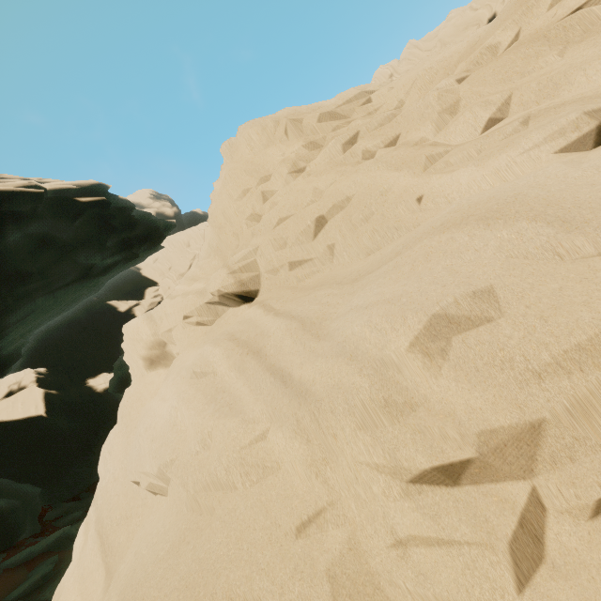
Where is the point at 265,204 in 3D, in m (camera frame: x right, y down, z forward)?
(-0.58, -1.59, 4.95)

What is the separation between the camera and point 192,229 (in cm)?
7206

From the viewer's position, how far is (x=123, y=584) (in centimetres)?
244

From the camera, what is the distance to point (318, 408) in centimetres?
202

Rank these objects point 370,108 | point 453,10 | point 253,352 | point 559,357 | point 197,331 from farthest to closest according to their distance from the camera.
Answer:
1. point 453,10
2. point 370,108
3. point 197,331
4. point 253,352
5. point 559,357

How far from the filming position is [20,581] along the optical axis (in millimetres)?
13359

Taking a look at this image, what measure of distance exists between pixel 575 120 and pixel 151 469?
491 centimetres

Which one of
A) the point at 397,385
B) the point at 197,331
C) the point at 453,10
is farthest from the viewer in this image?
the point at 453,10

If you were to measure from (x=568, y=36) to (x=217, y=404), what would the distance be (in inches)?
191

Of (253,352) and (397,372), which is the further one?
(253,352)

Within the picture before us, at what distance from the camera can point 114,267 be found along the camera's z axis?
15.4 m

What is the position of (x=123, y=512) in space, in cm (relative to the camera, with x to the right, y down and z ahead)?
(-230, 276, 391)

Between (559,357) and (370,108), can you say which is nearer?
(559,357)

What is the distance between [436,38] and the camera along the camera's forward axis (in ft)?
145

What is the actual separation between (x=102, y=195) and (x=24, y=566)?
18261 mm

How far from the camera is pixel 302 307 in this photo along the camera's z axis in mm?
3000

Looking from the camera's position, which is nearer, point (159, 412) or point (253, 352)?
point (253, 352)

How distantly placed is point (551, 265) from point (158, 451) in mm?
3674

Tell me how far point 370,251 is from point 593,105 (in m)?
1.99

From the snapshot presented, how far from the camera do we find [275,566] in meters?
1.83

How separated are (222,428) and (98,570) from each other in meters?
3.22

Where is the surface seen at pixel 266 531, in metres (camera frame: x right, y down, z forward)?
(-0.23, 1.54, 2.01)

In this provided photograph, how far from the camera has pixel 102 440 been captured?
35188 millimetres
